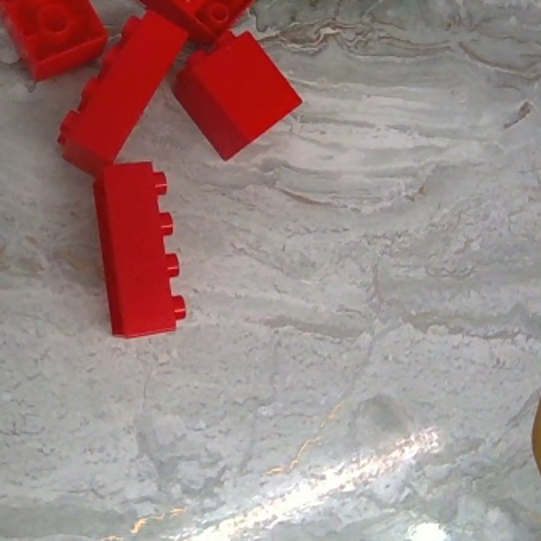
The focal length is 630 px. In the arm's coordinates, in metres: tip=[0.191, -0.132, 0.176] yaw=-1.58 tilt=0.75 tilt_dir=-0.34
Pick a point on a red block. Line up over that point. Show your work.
Red block: pixel (53, 24)
Going straight down, the gripper lands at: (96, 377)
Gap right in the image ≈ -0.025 m
Gap up in the image ≈ 0.135 m
Image right, in the arm's axes = (cos(yaw), sin(yaw)) = (cos(-1.58), sin(-1.58)) = (-0.009, -1.000)
Image up, in the arm's axes = (-sin(yaw), cos(yaw)) = (1.000, -0.009)
Move = gap right × image right + gap up × image up = -0.025 × (-0.009, -1.000) + 0.135 × (1.000, -0.009) = (0.135, 0.024) m
New position = tip + move = (0.191, -0.132) + (0.135, 0.024) = (0.326, -0.108) m
Distance to move = √(0.135² + 0.024²) = 0.137 m
Lined up already (within 0.02 m)? 0.137 ≥ 0.02, so no
